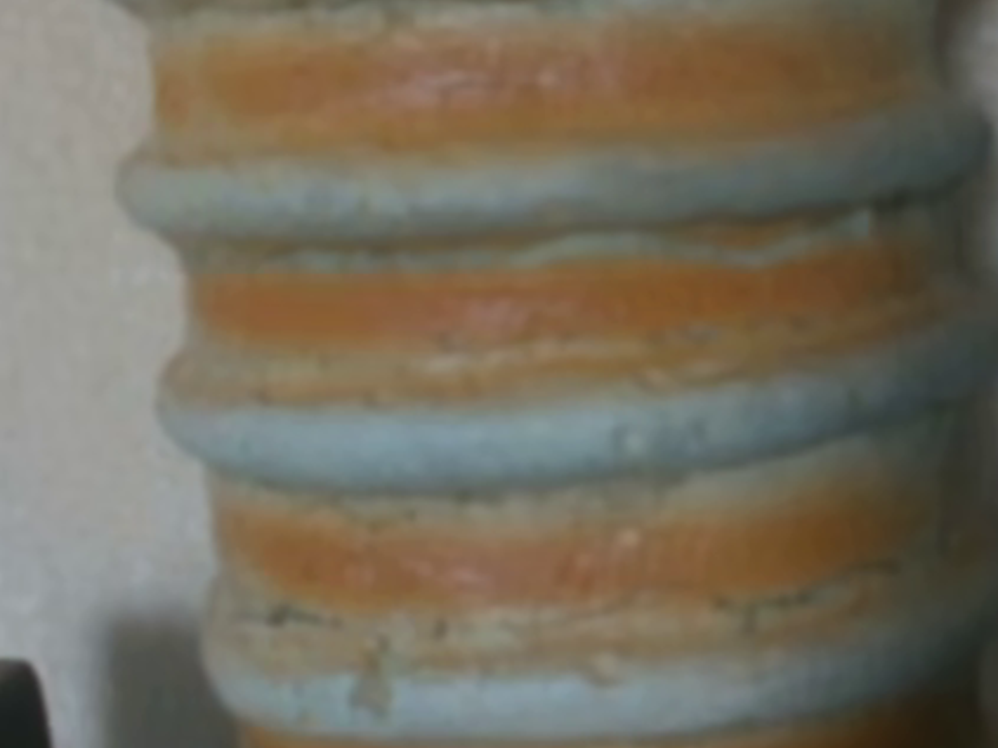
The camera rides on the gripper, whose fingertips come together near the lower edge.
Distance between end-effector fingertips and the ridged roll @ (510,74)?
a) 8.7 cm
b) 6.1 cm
b)
